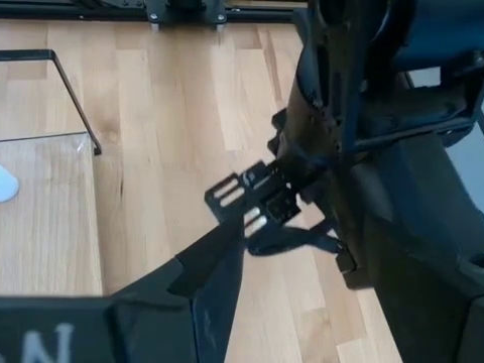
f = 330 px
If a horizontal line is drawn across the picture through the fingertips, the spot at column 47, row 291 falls below it.
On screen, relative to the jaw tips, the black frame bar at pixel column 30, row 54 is higher.
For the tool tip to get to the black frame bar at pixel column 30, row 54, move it 212 millimeters left, 59 millimeters up and 195 millimeters forward.
